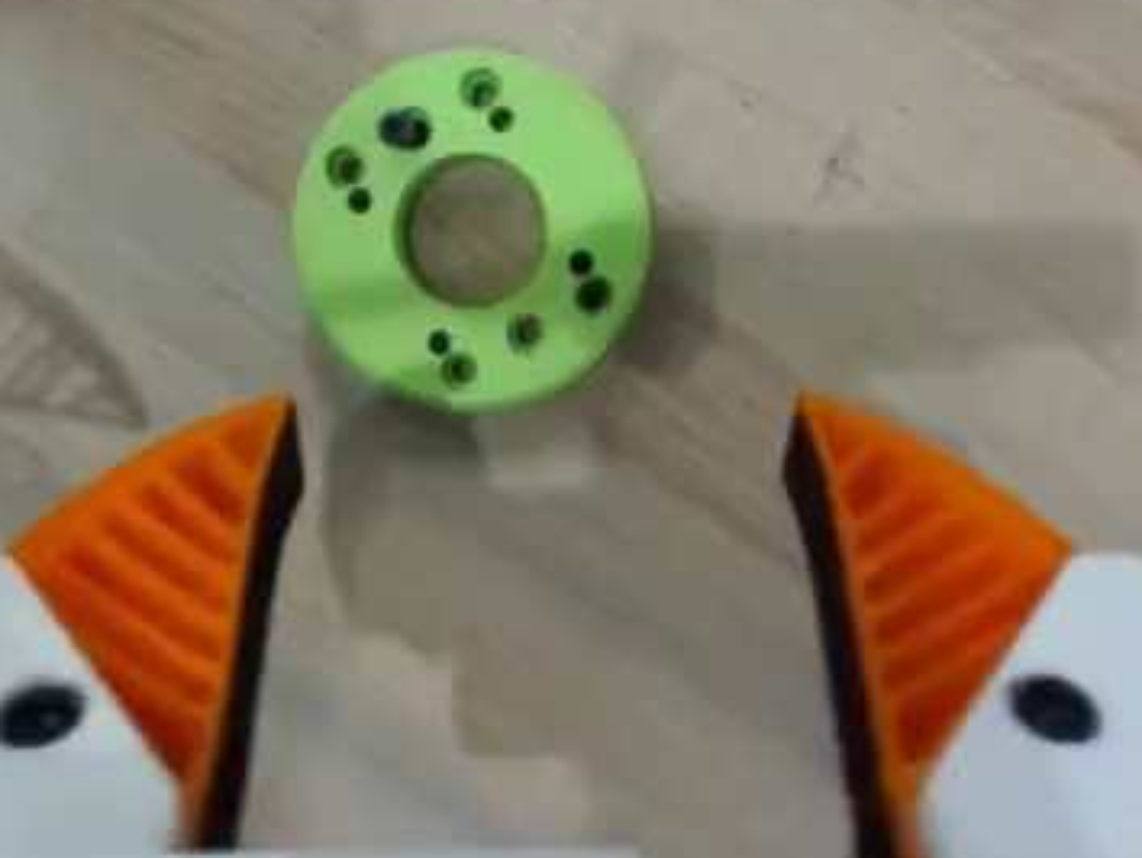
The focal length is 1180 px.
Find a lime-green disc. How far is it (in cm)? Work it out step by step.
Location: (462, 104)
Endpoints: (472, 53), (472, 411)
Apparent size = 411 - 53 = 358 px
Real size ~ 8.7 cm
Distance = focal length * real size / apparent size = 1180 * 8.7 / 358 = 28.7 cm
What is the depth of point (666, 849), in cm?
32.1
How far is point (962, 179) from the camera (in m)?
0.302
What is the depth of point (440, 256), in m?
0.308
